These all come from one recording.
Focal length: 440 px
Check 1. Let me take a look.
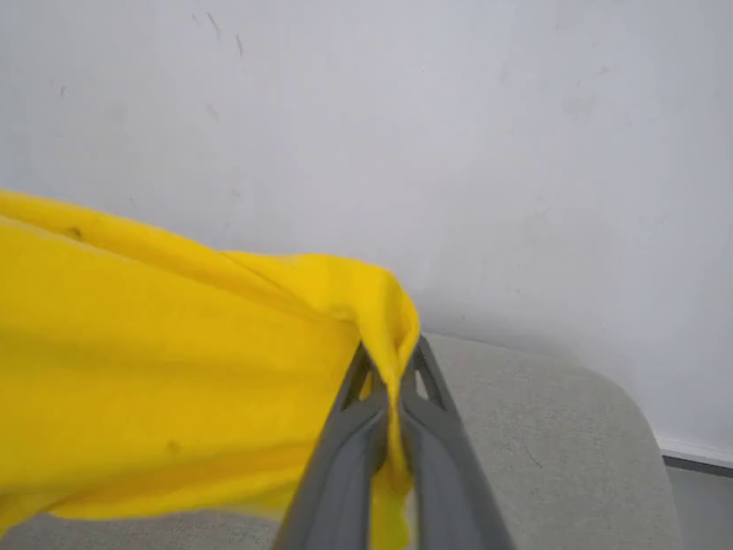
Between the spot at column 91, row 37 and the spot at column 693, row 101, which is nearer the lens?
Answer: the spot at column 693, row 101
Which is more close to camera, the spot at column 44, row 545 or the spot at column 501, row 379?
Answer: the spot at column 44, row 545
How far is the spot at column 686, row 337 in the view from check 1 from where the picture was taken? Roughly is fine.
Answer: 48 centimeters
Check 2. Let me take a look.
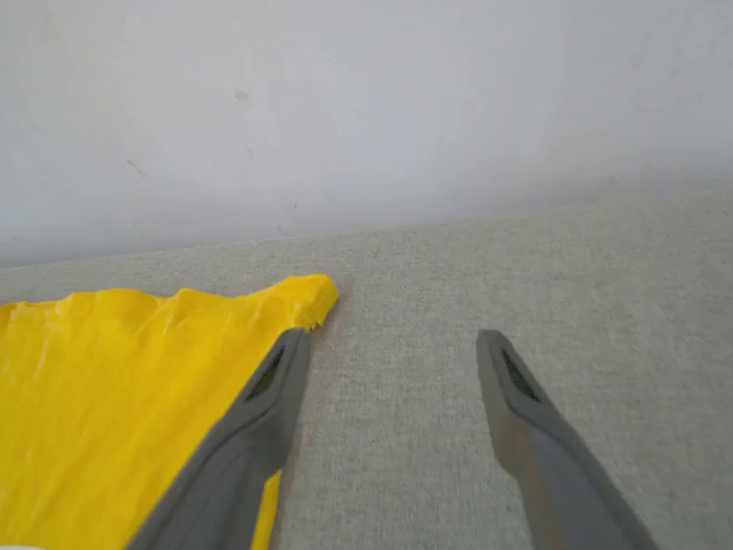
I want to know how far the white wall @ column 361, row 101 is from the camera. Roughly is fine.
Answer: 31 centimeters
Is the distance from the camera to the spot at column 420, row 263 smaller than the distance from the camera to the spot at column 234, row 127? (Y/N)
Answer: Y
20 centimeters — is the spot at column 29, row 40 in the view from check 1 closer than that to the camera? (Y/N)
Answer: N
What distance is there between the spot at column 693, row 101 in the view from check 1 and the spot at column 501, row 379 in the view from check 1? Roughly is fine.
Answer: 27 centimeters
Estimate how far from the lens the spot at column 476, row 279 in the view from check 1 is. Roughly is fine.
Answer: 49 centimeters
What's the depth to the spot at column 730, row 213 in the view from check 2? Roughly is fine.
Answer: 25 centimeters
